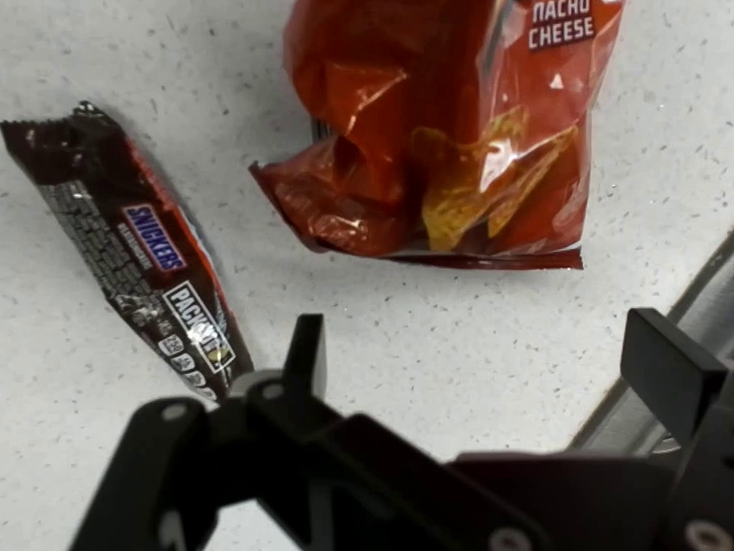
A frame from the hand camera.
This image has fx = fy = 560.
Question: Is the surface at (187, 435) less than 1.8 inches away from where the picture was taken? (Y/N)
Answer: N.

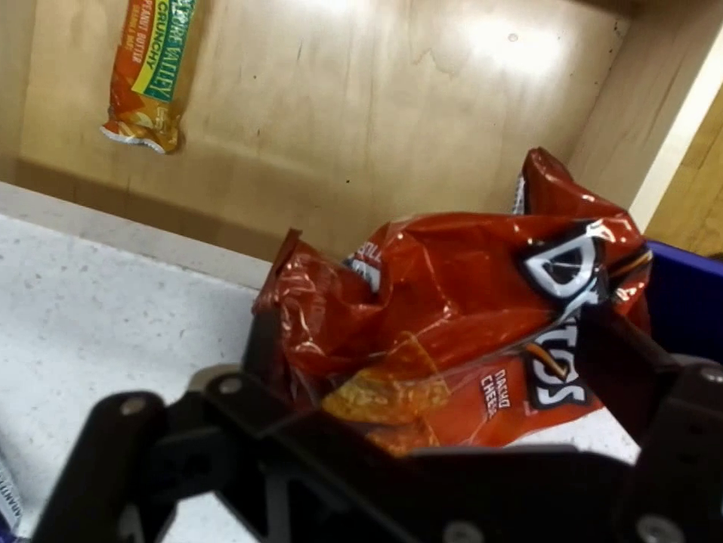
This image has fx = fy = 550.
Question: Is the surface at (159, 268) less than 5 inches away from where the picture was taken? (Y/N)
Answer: N.

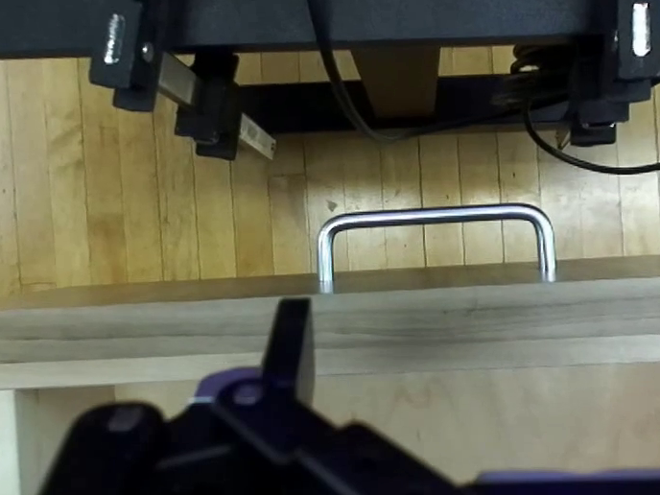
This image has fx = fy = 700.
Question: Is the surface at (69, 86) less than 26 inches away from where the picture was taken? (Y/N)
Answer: N.

